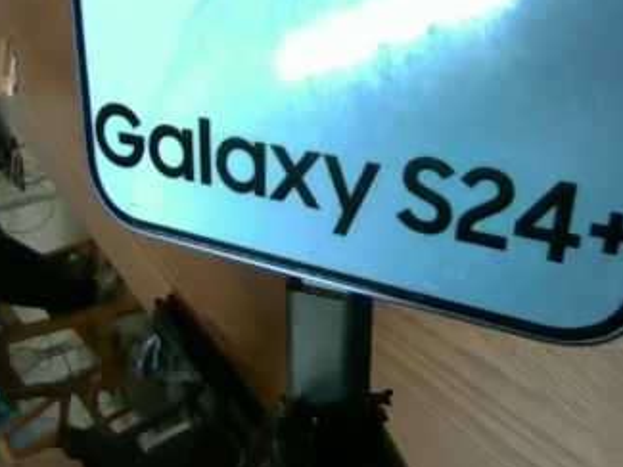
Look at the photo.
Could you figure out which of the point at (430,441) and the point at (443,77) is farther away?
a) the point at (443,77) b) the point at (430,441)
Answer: b) the point at (430,441)
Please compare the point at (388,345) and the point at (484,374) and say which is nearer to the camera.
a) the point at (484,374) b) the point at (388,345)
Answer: a) the point at (484,374)
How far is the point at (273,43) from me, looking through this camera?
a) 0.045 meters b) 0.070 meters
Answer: b) 0.070 meters
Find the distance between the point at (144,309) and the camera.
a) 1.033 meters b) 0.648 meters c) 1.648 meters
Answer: b) 0.648 meters
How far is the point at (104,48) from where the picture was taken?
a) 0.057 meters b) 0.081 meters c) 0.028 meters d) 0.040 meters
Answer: b) 0.081 meters
